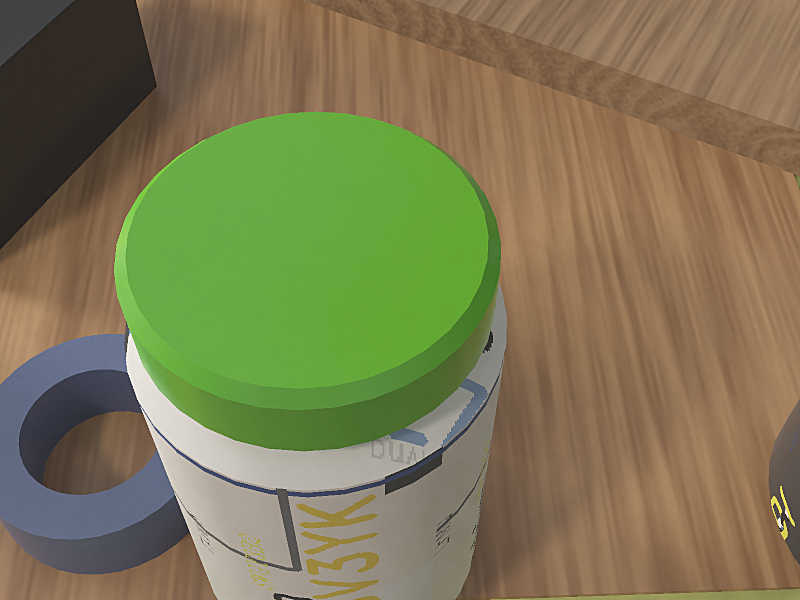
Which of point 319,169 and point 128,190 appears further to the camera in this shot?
point 128,190

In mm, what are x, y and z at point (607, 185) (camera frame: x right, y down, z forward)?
(61, -34, 294)

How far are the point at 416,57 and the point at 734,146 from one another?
10.5 cm

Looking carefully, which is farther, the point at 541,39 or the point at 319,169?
the point at 541,39

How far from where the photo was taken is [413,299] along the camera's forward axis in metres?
0.137

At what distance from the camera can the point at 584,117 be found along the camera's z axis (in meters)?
0.312

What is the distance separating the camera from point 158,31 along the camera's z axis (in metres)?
0.337

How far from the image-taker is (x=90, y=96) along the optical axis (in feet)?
0.953

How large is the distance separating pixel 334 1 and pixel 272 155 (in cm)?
20.3

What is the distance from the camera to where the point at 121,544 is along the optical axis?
21.3cm

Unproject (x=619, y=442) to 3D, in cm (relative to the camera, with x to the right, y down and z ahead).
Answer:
(5.3, 3.5, 24.3)

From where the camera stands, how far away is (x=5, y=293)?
270mm

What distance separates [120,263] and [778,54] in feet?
0.780

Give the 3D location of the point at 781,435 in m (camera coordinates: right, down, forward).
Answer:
(0.088, 0.031, 0.229)

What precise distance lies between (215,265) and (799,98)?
218mm

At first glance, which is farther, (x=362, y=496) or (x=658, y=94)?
(x=658, y=94)

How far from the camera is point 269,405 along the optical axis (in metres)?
0.128

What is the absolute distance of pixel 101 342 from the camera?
237 millimetres

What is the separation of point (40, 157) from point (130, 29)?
48 millimetres

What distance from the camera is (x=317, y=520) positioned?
149 millimetres

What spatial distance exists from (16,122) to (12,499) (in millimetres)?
106
